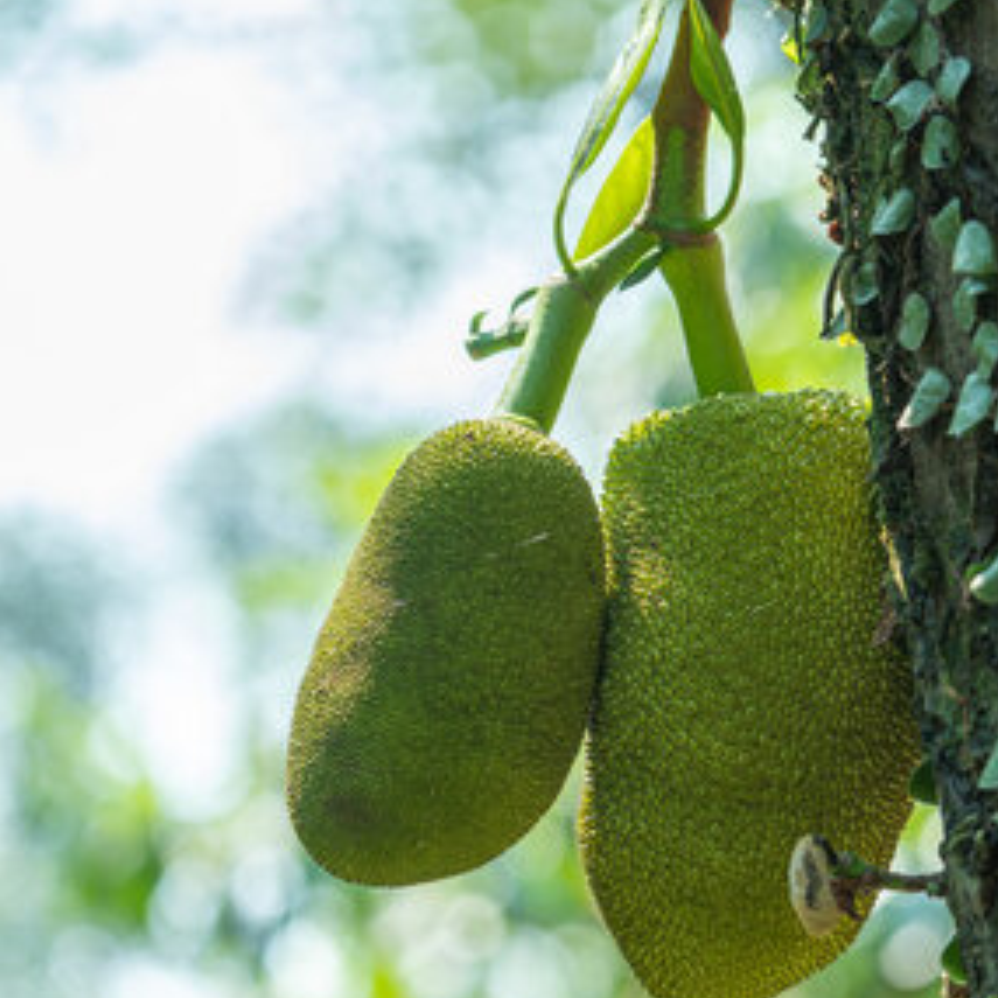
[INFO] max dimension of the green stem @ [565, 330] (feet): 0.3
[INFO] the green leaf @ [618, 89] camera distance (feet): 4.5
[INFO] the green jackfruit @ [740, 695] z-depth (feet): 4.3
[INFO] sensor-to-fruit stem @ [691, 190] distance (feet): 4.8
